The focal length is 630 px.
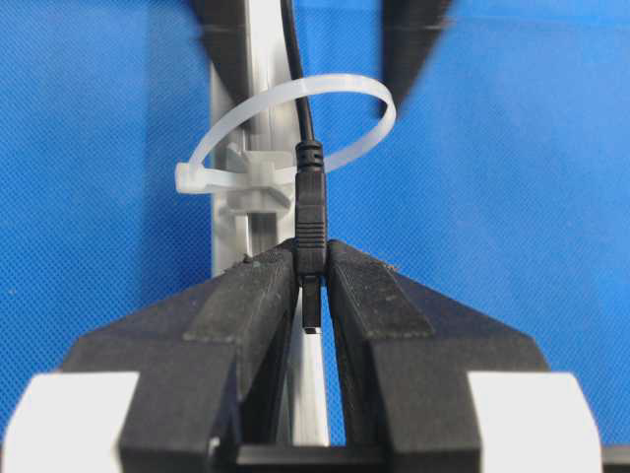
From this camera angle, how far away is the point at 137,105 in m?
0.224

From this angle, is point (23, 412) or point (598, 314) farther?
point (598, 314)

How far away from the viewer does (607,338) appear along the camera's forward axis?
0.211 m

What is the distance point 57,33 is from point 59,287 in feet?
0.331

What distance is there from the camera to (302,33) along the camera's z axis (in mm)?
248

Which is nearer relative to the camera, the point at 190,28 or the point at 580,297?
the point at 580,297

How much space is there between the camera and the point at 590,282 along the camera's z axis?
0.219m

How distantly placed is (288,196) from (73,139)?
0.286ft

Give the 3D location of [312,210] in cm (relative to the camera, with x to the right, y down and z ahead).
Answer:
(0.2, -0.5, 15.2)

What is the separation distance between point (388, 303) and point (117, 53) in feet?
0.585

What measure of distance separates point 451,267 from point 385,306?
5.03 inches

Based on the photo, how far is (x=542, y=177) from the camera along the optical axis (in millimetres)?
236

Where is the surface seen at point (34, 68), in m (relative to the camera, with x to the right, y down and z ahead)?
(-0.097, -0.059, 0.225)

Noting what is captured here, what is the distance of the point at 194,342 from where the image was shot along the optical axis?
75mm

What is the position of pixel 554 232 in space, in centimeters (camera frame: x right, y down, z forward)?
(9.1, 0.0, 22.7)

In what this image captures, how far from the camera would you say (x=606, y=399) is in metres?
0.202

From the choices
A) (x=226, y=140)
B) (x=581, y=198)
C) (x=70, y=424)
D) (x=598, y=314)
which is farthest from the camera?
(x=581, y=198)

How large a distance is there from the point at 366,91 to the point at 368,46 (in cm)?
10.8

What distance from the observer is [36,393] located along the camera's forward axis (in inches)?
2.61

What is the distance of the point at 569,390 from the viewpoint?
66mm

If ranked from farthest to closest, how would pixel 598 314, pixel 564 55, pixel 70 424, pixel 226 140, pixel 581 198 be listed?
1. pixel 564 55
2. pixel 581 198
3. pixel 598 314
4. pixel 226 140
5. pixel 70 424

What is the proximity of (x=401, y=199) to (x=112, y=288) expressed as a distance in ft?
0.337

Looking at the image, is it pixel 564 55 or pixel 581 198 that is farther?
pixel 564 55
